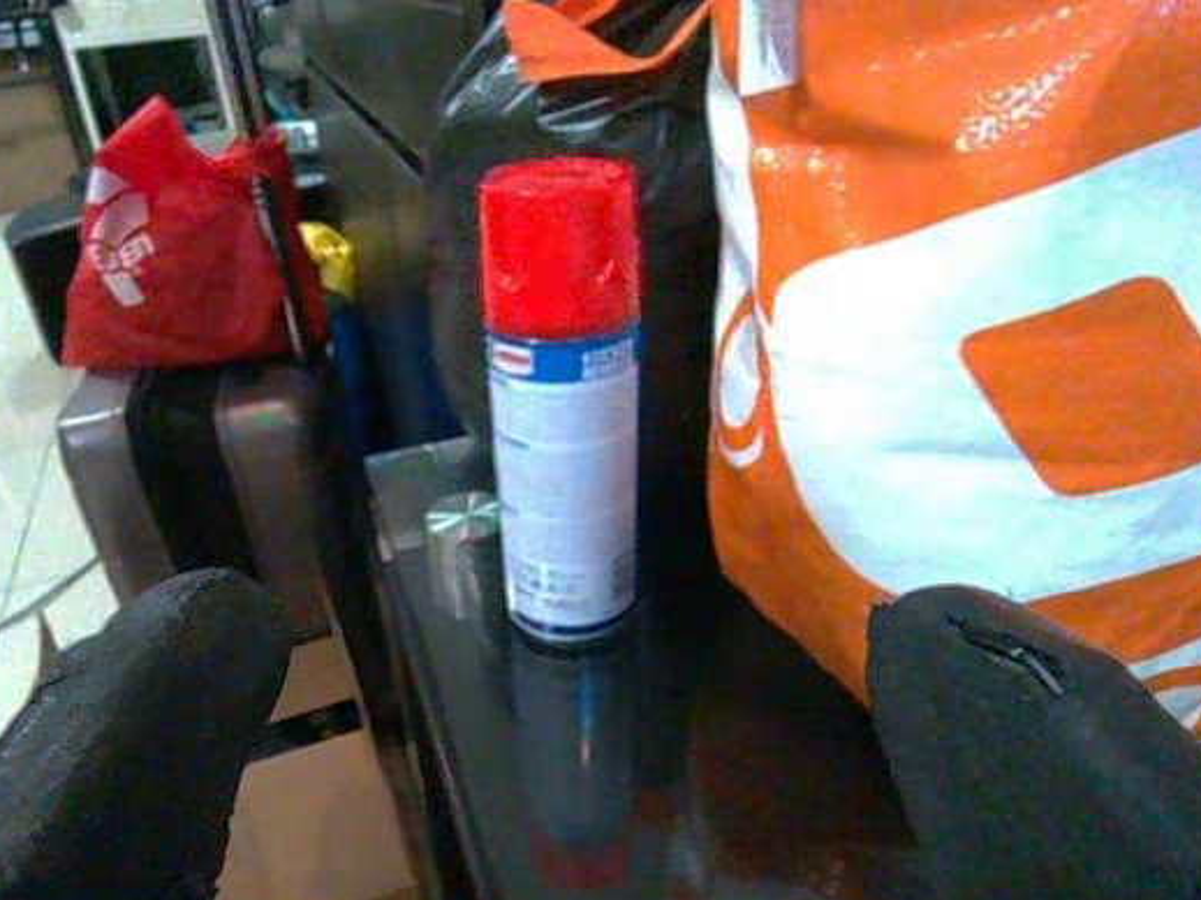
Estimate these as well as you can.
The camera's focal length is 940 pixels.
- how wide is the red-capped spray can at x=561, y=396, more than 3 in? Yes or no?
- No.
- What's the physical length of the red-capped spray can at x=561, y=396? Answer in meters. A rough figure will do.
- I'd guess 0.20 m.
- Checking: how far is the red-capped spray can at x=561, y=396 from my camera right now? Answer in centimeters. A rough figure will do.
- The camera is 35 cm from the red-capped spray can at x=561, y=396.
